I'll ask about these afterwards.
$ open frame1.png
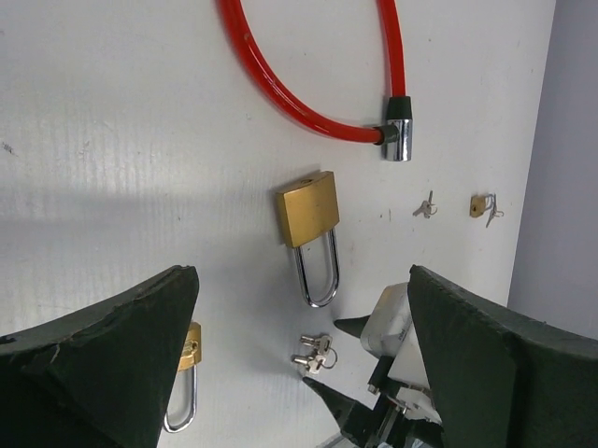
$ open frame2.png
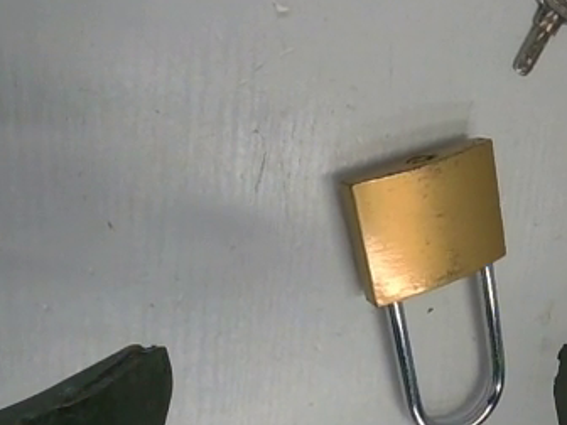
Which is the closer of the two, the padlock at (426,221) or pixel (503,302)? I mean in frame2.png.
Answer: Of the padlock at (426,221) and pixel (503,302), nearest the camera position is the padlock at (426,221).
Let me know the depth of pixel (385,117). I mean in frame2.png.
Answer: In camera coordinates, pixel (385,117) has a depth of 228 mm.
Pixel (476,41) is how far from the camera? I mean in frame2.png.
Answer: From the lens, pixel (476,41) is about 235 mm away.
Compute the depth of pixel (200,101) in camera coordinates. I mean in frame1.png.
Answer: The distance from the camera to pixel (200,101) comes out to 221 mm.
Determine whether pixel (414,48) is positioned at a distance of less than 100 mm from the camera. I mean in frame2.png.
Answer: No
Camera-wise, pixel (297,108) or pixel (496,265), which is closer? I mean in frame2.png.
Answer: Of the two, pixel (297,108) and pixel (496,265), the one nearest the camera is pixel (297,108).
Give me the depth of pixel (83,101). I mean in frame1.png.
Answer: Relative to the camera, pixel (83,101) sits at a depth of 179 mm.
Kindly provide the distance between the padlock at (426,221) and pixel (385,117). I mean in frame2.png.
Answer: As the crow flies, the padlock at (426,221) to pixel (385,117) is 38 mm.
